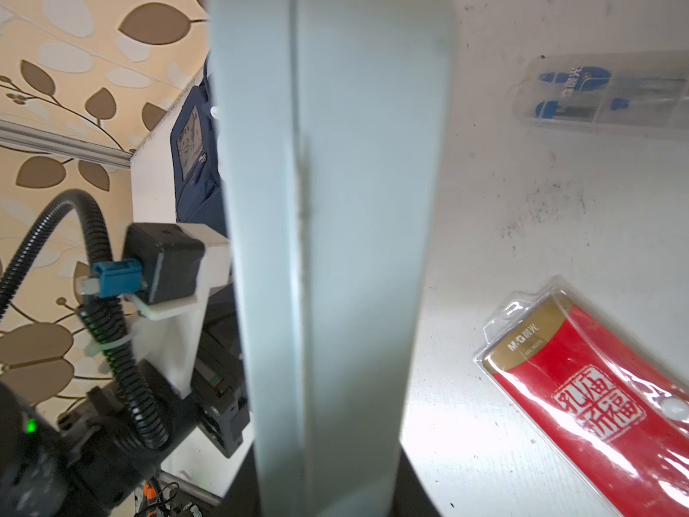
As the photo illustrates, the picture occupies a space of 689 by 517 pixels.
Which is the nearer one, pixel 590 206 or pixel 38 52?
pixel 590 206

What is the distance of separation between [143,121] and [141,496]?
81.3 cm

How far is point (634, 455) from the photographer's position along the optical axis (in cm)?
20.2

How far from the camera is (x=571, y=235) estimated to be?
219mm

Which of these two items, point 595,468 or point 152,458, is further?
point 595,468

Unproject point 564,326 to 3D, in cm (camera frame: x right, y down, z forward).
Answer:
(15.6, 4.5, 22.0)

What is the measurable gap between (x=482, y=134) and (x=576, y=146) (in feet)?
0.21

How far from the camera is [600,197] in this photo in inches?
8.29

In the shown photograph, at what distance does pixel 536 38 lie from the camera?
0.755 ft

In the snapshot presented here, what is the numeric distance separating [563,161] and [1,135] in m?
0.99

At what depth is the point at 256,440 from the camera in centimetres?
6.4

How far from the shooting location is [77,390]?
0.61 m

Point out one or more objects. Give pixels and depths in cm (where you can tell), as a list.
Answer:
- red stationery pack (601, 403): 20.9 cm
- long pale blue case (329, 224)
- clear pen pack (619, 94)

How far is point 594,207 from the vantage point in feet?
0.70

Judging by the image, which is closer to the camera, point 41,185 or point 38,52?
point 38,52

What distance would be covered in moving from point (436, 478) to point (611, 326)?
18.4 cm

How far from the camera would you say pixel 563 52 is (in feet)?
0.72

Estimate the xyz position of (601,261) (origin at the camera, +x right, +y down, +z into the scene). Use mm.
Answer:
(174, 1, 211)
